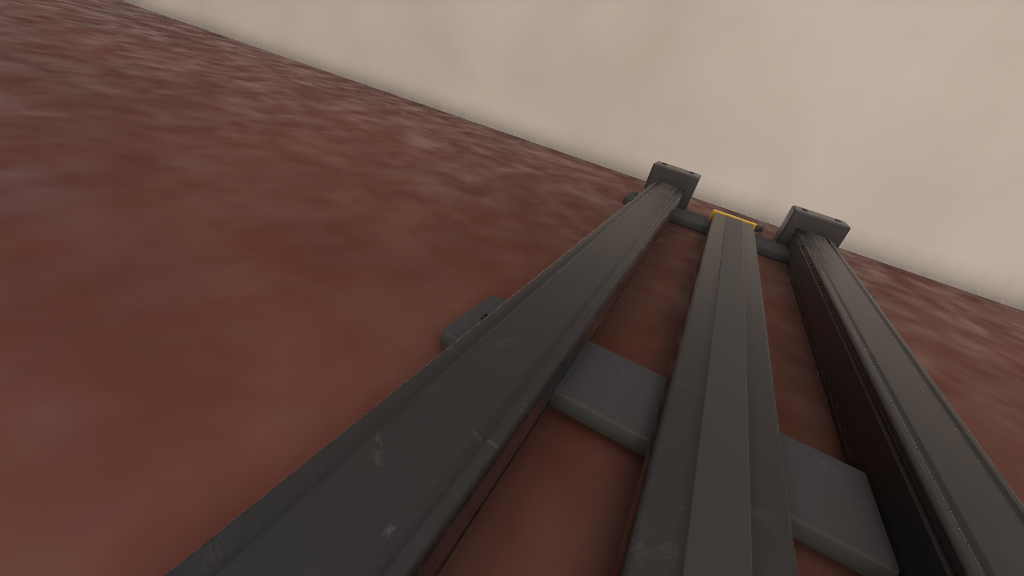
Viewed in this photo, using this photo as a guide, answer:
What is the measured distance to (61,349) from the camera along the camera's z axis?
183 mm

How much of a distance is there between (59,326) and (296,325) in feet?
0.315

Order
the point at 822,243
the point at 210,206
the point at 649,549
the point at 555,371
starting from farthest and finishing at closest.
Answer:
the point at 822,243
the point at 210,206
the point at 555,371
the point at 649,549

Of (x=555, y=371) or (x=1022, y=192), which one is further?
(x=1022, y=192)

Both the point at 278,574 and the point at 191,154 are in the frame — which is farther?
the point at 191,154

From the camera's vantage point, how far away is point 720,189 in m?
0.780

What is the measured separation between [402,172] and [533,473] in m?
0.416

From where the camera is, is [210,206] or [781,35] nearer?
[210,206]

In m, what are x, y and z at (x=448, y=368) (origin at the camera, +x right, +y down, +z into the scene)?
(-0.026, 0.032, 0.173)

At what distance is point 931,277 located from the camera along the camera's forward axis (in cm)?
68.9

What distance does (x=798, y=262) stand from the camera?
50.4cm

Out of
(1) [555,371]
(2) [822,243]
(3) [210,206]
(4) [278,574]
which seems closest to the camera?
(4) [278,574]

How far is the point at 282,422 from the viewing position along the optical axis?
0.178 meters

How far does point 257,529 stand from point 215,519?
52 mm

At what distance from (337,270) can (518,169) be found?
0.432m

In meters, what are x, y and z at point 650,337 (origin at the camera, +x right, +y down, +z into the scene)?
(0.101, 0.036, 0.313)

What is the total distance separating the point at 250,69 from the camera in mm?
853

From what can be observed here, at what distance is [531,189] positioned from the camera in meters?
0.583

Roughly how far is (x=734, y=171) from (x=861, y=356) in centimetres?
57.1

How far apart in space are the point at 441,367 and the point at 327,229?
0.714 feet

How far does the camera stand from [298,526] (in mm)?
108

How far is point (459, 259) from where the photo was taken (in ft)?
1.142

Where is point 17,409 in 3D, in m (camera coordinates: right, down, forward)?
(-0.181, 0.045, 0.157)
